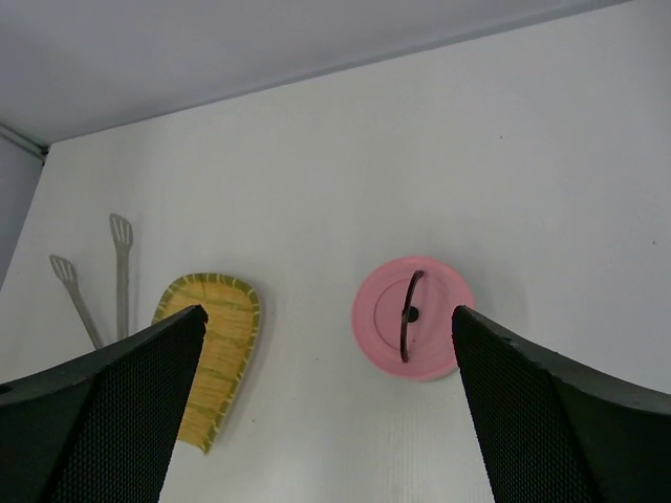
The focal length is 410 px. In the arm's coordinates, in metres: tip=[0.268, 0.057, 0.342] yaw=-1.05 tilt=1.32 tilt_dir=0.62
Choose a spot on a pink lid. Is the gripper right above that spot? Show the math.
Pink lid: pixel (441, 290)
Spot straight below the gripper: (436, 396)
Error right in the image ≈ 0.023 m
Error up in the image ≈ 0.091 m
Image right, in the arm's axes = (cos(yaw), sin(yaw)) = (cos(-1.05), sin(-1.05)) = (0.498, -0.867)
Image up, in the arm's axes = (-sin(yaw), cos(yaw)) = (0.867, 0.498)
Move = error right × image right + error up × image up = 0.023 × (0.498, -0.867) + 0.091 × (0.867, 0.498) = (0.090, 0.025) m
Target = tip + move = (0.268, 0.057) + (0.090, 0.025) = (0.358, 0.082) m
Distance to move = √(0.090² + 0.025²) = 0.093 m
Lined up (within 0.02 m)? 0.093 ≥ 0.02, so no
